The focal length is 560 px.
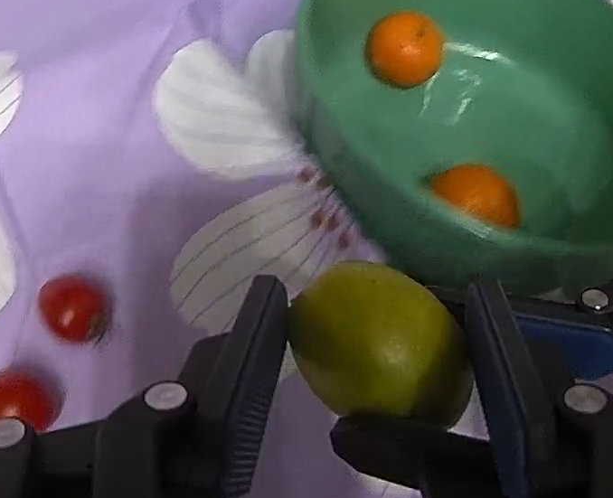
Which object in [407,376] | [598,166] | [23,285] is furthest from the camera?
[598,166]

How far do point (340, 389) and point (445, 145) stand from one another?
0.197 meters

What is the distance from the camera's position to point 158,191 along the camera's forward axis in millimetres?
238

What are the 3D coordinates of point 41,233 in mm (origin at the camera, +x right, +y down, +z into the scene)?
(-119, -3, 228)

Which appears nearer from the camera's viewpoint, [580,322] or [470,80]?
[580,322]

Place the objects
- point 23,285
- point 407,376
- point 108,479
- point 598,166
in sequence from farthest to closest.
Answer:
1. point 598,166
2. point 23,285
3. point 407,376
4. point 108,479

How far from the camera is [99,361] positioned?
0.209 meters

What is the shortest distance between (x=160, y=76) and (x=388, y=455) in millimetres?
204

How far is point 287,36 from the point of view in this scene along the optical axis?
12.01 inches

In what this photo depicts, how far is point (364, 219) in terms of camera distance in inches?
8.30

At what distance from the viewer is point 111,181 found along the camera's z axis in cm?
23.8

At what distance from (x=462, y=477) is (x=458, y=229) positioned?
9.3 cm

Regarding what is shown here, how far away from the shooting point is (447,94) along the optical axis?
0.977 ft

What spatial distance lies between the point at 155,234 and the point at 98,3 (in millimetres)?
145

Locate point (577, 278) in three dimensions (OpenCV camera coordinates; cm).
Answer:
(9.2, 1.3, 17.5)

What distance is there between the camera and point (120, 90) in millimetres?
244

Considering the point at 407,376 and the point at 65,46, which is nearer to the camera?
the point at 407,376

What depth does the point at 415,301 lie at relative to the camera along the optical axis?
0.387 feet

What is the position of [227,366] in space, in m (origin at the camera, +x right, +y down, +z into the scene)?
(-0.014, 0.020, 0.093)

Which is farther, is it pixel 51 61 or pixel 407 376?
pixel 51 61

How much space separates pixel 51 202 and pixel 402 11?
0.209m

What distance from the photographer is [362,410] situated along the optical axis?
4.54 inches

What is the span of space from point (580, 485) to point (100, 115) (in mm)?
240
